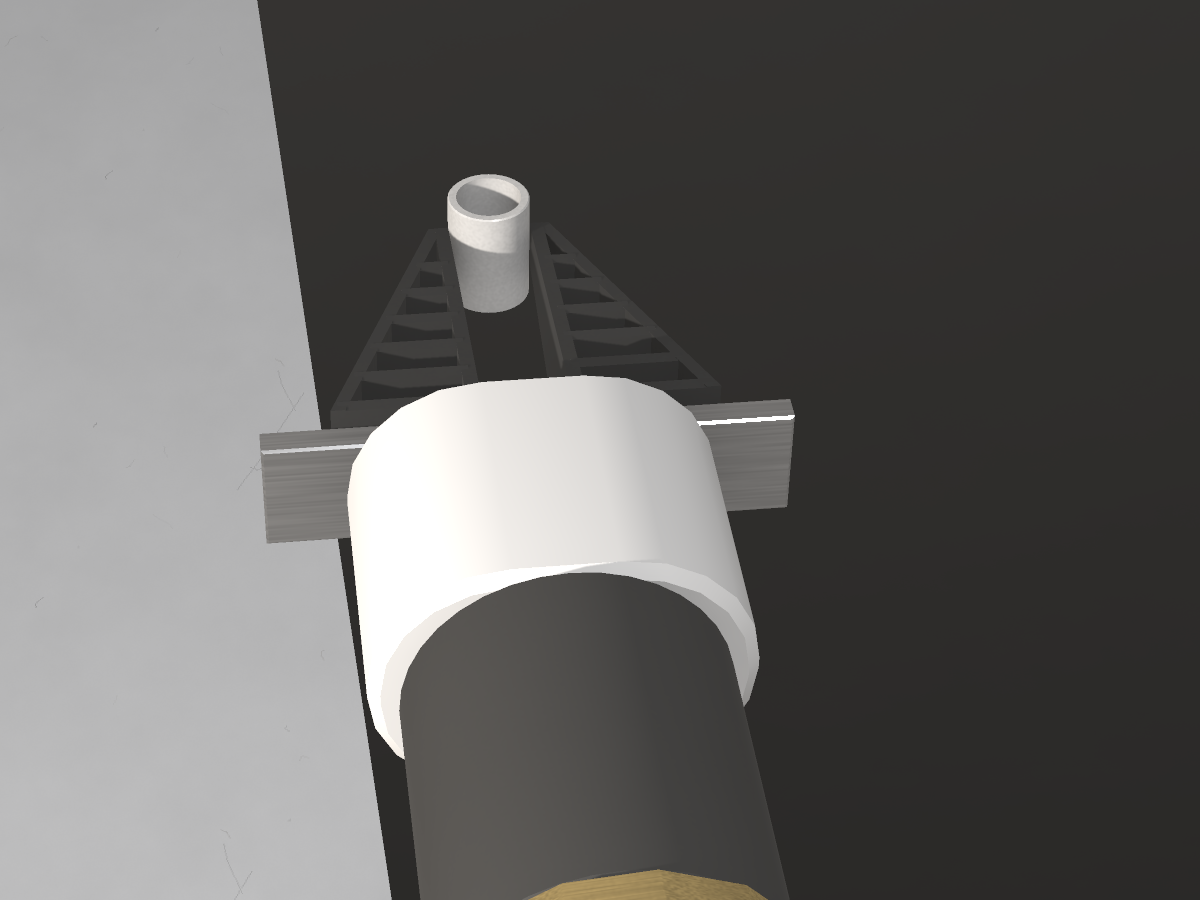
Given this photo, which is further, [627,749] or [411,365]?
[411,365]

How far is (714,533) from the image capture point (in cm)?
53.2

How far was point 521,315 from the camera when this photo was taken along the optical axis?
994 millimetres

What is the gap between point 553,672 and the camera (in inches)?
19.18

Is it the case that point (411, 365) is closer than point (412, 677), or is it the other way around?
point (412, 677)

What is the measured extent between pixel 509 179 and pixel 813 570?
514 millimetres

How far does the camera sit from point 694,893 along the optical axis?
0.449 m

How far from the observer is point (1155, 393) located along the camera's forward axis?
1.020 m

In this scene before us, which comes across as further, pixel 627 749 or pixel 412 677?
pixel 412 677

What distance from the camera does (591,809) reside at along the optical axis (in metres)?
0.463

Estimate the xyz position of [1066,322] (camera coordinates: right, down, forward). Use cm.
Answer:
(15.6, -4.3, 98.8)

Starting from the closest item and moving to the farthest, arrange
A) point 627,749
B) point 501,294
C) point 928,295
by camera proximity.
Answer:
point 627,749
point 501,294
point 928,295

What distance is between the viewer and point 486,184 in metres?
0.627

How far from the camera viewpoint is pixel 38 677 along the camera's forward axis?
1.499m

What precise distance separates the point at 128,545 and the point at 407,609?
105.3cm

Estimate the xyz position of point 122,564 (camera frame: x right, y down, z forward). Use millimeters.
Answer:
(-248, 60, 1538)

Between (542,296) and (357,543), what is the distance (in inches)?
3.40

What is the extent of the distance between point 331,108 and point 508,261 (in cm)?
30.2

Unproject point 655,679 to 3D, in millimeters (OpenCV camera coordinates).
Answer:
(9, 38, 489)

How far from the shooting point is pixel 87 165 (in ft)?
5.550

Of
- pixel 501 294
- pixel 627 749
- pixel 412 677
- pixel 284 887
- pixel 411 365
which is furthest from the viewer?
pixel 284 887

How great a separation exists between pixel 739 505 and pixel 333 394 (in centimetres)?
47.2

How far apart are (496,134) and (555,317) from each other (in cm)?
33.6
